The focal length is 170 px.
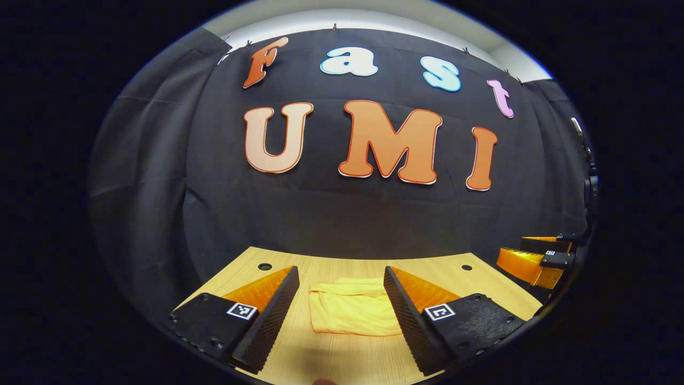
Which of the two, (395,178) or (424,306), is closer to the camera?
(424,306)

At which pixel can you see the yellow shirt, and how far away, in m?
(352,310), 0.390 m

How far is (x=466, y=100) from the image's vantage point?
506mm

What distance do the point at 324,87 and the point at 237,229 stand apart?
0.768 meters

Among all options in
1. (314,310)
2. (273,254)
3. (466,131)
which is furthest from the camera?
(273,254)

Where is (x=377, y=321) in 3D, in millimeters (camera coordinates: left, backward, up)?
(-101, -340, -393)

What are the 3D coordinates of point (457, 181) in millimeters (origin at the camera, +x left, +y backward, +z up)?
(-505, -610, 69)

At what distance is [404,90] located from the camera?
51.4 centimetres

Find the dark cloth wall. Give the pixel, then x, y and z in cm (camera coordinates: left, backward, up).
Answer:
(331, 214), at (3.4, -65.3, -8.1)

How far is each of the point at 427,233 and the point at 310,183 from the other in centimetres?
55.7

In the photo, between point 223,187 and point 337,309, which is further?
point 223,187

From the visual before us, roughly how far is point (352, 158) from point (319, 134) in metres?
0.157

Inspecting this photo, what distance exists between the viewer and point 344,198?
63.9cm

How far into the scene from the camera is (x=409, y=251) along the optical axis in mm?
700

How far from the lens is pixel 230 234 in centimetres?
65.4

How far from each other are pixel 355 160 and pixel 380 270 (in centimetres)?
51.4

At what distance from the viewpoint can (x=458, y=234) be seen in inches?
26.75

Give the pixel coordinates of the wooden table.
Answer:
[481,278]

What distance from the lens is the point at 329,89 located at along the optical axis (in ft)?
1.760

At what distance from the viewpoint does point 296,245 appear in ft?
2.259
